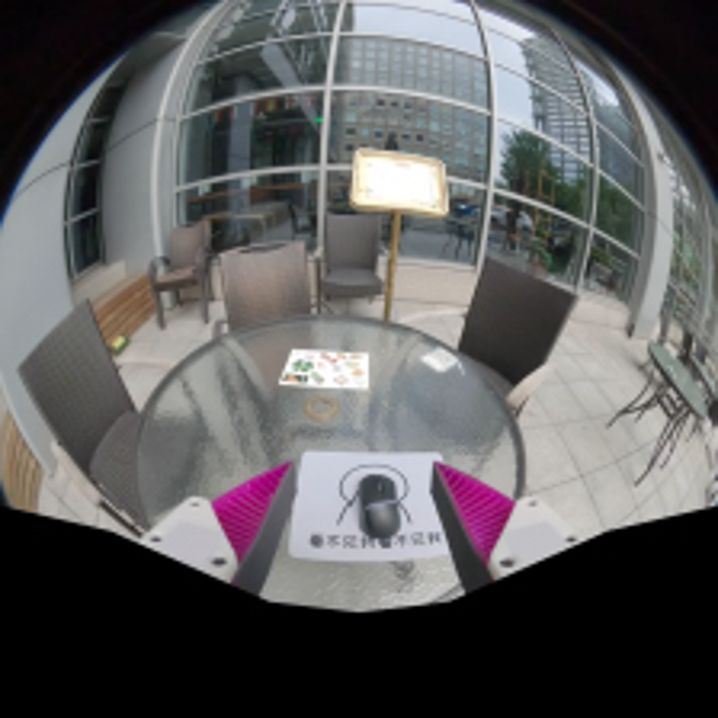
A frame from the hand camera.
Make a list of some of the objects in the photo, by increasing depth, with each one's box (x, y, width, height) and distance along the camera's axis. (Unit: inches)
black computer mouse: [359, 474, 42, 64]; 14.5 in
white mouse pad: [288, 452, 161, 109]; 16.3 in
sticker sheet: [279, 349, 90, 42]; 28.5 in
sign stand: [349, 147, 100, 174]; 41.5 in
brown wicker chair: [458, 256, 119, 141]; 46.1 in
brown wicker chair: [215, 240, 96, 97]; 56.4 in
brown wicker chair: [321, 215, 64, 83]; 98.6 in
brown wicker chair: [147, 221, 65, 106]; 99.1 in

